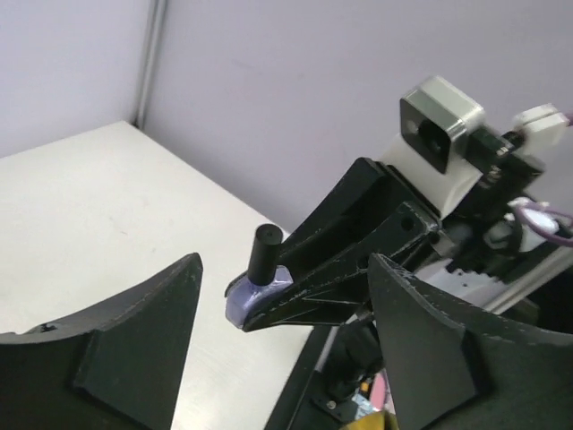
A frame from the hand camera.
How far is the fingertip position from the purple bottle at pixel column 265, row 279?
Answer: 55 millimetres
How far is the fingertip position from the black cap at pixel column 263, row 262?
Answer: 42 millimetres
